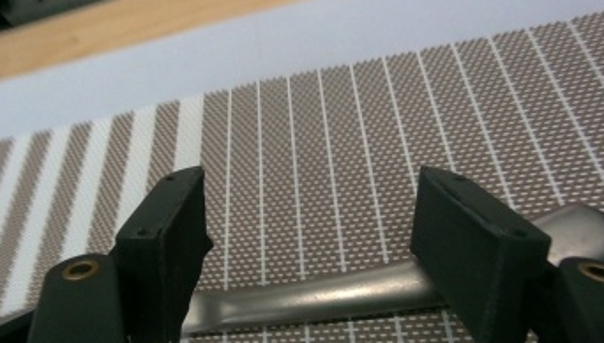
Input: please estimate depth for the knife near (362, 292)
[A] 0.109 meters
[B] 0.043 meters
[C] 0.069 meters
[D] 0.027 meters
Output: A
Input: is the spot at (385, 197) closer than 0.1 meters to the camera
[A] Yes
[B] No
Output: B
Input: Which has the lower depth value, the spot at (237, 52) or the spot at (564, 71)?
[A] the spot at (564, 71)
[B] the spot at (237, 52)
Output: A
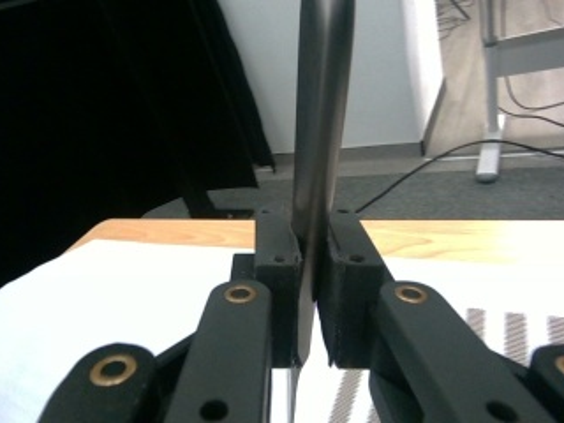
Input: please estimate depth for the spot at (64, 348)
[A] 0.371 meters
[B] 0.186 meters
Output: A
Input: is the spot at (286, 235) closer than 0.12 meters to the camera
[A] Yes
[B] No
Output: A
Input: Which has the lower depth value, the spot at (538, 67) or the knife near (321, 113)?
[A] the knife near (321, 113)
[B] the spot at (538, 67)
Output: A
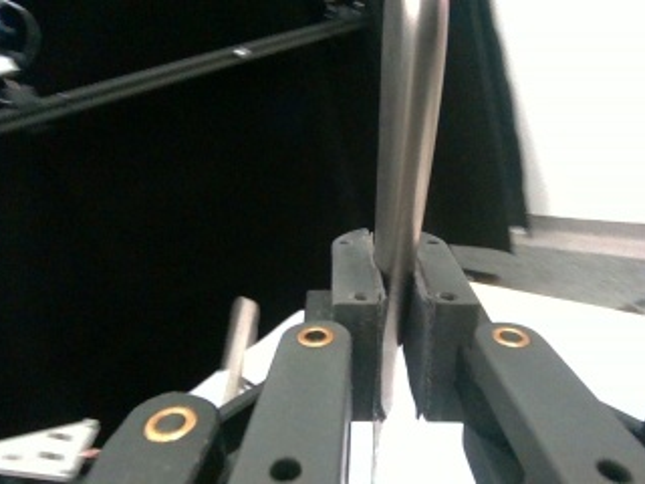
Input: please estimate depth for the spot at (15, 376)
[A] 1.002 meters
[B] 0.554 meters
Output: A
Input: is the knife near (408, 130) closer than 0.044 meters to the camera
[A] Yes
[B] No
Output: B
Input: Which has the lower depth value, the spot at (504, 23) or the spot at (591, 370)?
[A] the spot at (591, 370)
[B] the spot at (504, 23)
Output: A
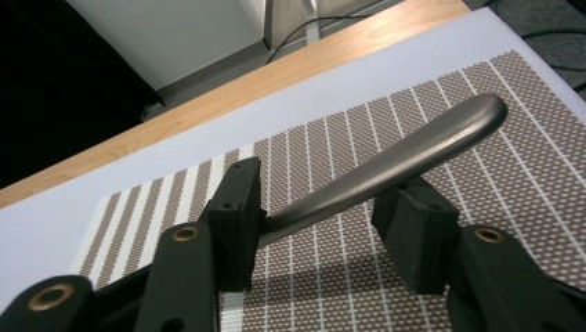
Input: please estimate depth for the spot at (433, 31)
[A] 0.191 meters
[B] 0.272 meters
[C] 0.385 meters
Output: A
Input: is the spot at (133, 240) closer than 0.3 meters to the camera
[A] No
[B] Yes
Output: B
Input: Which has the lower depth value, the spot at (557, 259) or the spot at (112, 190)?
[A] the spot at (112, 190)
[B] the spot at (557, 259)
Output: B
